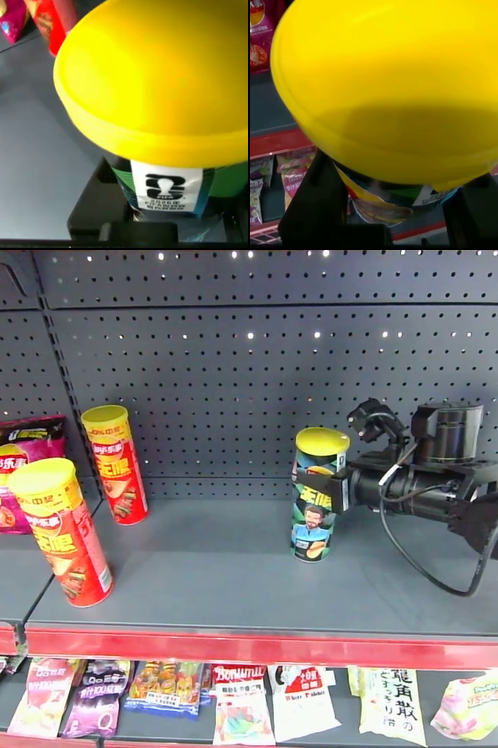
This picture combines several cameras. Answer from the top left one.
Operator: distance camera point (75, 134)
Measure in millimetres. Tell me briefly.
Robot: The depth of point (75, 134) is 312 mm.
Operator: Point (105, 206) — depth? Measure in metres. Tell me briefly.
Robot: The distance between the lens and point (105, 206) is 0.081 m.
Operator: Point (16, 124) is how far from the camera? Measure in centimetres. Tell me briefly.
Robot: The range from the camera to point (16, 124) is 33.4 cm.
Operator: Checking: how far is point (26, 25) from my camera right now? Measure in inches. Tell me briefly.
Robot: From the viewpoint of this photo, point (26, 25) is 18.9 in away.
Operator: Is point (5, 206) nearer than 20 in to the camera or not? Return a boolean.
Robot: true
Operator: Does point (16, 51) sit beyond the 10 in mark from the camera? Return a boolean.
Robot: true
